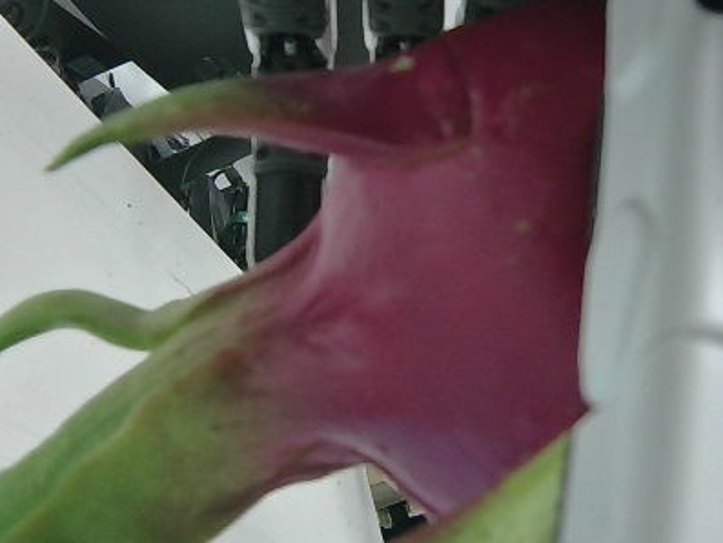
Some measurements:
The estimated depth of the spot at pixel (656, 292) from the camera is 2.8 inches.
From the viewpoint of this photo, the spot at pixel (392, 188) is 4.1 inches away.
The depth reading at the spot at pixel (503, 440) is 4.0 inches.
